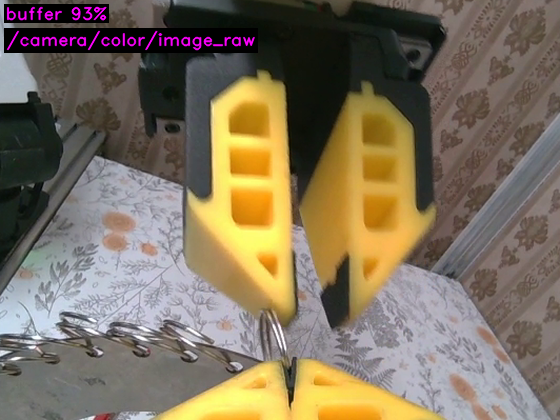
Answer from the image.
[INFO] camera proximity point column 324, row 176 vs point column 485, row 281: point column 324, row 176
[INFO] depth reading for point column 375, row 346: 20.7 inches
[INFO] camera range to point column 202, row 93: 4.2 inches
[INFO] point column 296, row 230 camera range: 26.7 inches
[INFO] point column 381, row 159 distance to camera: 4.6 inches
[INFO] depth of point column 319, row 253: 5.1 inches
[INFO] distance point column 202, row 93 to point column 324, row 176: 1.8 inches
